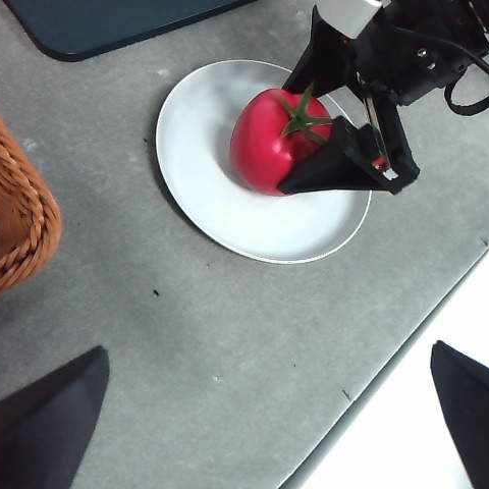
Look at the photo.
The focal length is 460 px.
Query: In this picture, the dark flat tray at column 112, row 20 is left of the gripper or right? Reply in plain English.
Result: Easy: left.
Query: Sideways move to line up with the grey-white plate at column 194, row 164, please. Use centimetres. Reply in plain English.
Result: 6.2 cm left, approximately.
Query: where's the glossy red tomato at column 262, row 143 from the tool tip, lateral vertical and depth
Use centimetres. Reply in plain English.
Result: The glossy red tomato at column 262, row 143 is 0.8 cm left, 2.3 cm up and 23.4 cm forward.
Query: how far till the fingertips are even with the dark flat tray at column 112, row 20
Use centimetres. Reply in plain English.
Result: Roughly 31.9 cm.
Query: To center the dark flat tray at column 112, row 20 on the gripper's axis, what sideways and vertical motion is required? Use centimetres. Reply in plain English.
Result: The sideways and vertical offset from the gripper's axis to the dark flat tray at column 112, row 20 is 13.2 cm left and 11.0 cm up.
